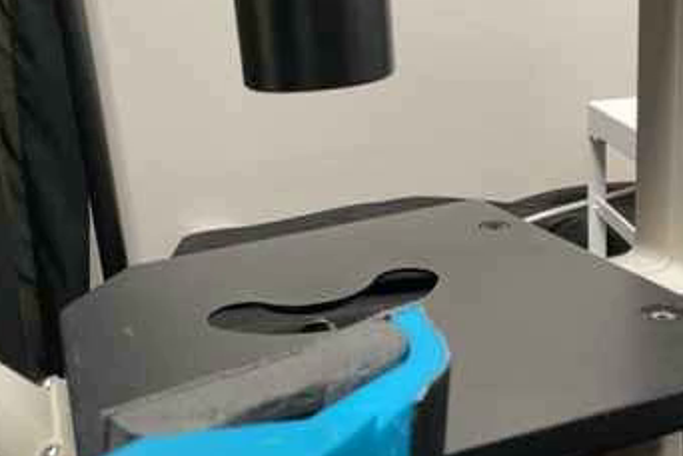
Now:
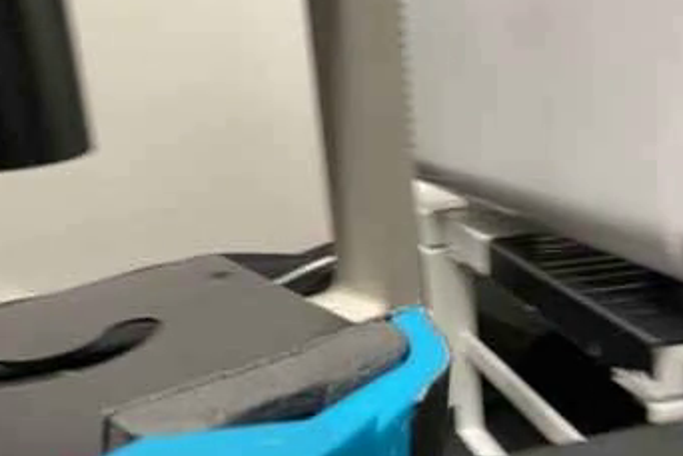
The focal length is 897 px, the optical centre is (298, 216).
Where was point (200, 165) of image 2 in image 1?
[419, 103]
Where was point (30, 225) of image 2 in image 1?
[243, 156]
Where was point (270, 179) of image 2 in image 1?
[493, 121]
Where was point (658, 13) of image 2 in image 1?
out of view
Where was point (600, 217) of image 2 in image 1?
out of view
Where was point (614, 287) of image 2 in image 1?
out of view
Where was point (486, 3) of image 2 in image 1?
out of view
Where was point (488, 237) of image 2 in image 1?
out of view
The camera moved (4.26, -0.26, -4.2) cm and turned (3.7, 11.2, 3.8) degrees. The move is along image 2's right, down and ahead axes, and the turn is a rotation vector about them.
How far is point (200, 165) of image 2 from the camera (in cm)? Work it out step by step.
In image 1: (419, 103)
Lens distortion: small
With the camera's turn undone = (419, 103) rotated by (-3.7, -11.2, -3.8) degrees = (237, 160)
Shift in x = 237 - 200 = 37 px
Pixels from centre = 237 - 298 = -61 px
Depth = (focal length × move right - pixels from centre × move ahead) / shift = (897 × 4.26 - (-61) × (-4.2)) / 37 = (3821.22 - 256.2) / 37 = 3565.02 / 37 = 96.4 cm
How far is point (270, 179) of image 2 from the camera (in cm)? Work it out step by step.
In image 1: (493, 121)
Lens distortion: small
With the camera's turn undone = (493, 121) rotated by (-3.7, -11.2, -3.8) degrees = (310, 174)
Shift in x = 310 - 270 = 40 px
Pixels from centre = 310 - 298 = 12 px
Depth = (focal length × move right - pixels from centre × move ahead) / shift = (897 × 4.26 - 12 × (-4.2)) / 40 = (3821.22 - (-50.4)) / 40 = 3871.62 / 40 = 96.8 cm
